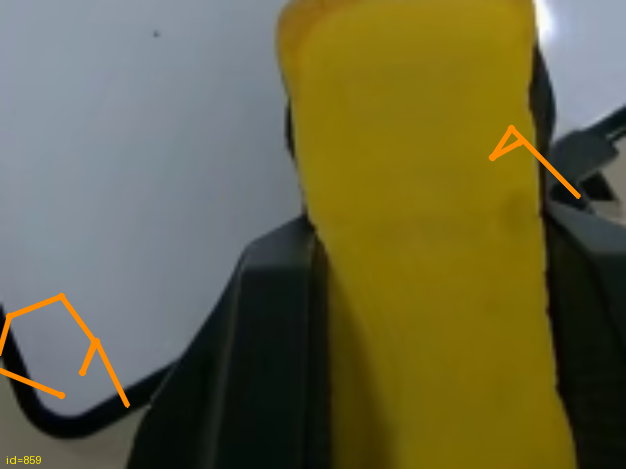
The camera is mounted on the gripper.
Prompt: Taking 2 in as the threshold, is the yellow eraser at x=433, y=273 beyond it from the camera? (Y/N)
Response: Y

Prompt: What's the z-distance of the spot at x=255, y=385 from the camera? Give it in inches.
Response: Approximately 2.7 in

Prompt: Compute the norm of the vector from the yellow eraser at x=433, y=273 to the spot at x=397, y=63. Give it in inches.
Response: Approximately 0.9 in

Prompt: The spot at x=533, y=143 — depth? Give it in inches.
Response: Approximately 3.4 in

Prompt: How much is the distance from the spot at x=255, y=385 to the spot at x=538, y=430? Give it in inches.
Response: Approximately 1.1 in

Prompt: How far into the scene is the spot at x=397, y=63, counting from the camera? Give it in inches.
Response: Approximately 3.5 in

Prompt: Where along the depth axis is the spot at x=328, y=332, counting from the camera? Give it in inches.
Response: Approximately 3.2 in

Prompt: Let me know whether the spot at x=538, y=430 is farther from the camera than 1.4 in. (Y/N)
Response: Y

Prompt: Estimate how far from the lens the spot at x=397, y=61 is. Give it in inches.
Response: Approximately 3.5 in

